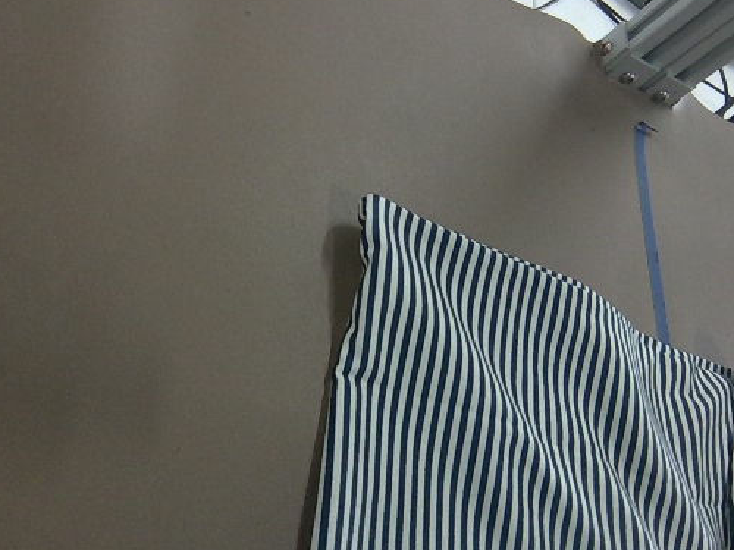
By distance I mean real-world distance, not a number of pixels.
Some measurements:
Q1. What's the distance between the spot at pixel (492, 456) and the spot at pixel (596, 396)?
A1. 8 cm

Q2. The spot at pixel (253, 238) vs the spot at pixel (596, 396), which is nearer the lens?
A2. The spot at pixel (253, 238) is the nearer one.

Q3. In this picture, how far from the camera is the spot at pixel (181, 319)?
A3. The camera is 27 cm from the spot at pixel (181, 319).

